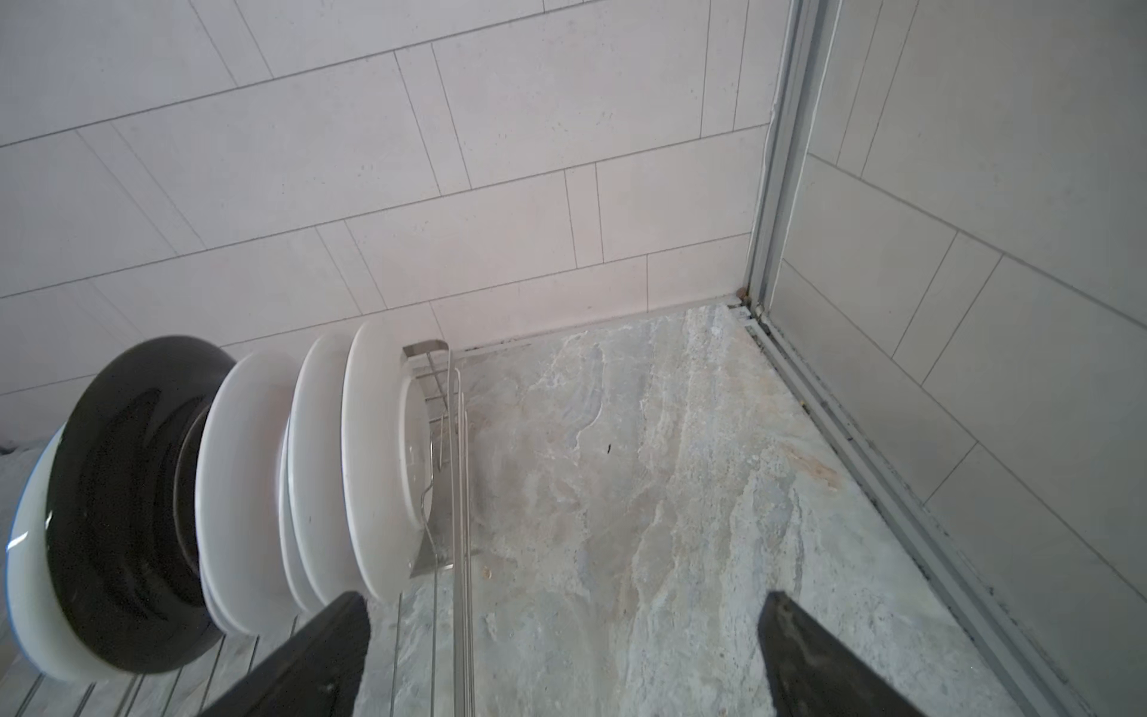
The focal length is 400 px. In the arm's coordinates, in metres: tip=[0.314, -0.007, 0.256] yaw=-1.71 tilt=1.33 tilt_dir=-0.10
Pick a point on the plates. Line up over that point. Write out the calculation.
Plates: at (372, 465)
Going straight down, the gripper lands: below the image
Gap right in the image ≈ -0.119 m
Gap up in the image ≈ 0.118 m
Image right, in the arm's axes = (cos(yaw), sin(yaw)) = (cos(-1.71), sin(-1.71)) = (-0.139, -0.990)
Image up, in the arm's axes = (-sin(yaw), cos(yaw)) = (0.990, -0.139)
Move = gap right * image right + gap up * image up = -0.119 * (-0.139, -0.990) + 0.118 * (0.990, -0.139) = (0.133, 0.101) m
Goal = tip + move = (0.314, -0.007) + (0.133, 0.101) = (0.447, 0.094) m
Length of the move = sqrt(0.133^2 + 0.101^2) = 0.167 m
Already lined up (within 0.02 m)? 0.167 >= 0.02, so no
